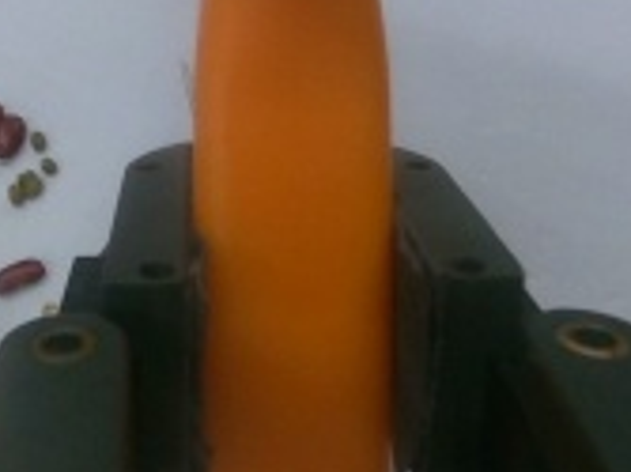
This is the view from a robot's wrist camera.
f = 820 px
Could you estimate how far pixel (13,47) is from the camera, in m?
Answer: 0.250 m.
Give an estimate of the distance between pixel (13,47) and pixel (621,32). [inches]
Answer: 7.4 in.
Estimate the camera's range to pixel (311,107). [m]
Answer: 0.084 m.
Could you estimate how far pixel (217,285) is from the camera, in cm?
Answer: 8.5 cm.
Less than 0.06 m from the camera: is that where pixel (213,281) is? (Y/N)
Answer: N.
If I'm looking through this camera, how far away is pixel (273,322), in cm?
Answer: 8.5 cm.
